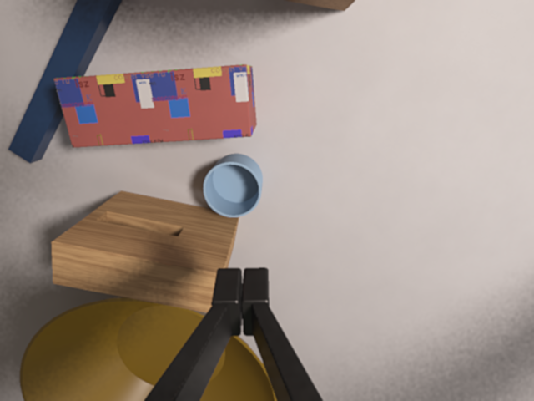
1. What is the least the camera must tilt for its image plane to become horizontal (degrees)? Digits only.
21
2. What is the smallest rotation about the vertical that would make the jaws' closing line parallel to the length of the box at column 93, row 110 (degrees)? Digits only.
3
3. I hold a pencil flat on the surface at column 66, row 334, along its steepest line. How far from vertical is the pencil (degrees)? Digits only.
40
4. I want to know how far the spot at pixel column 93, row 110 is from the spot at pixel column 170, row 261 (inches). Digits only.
4.8
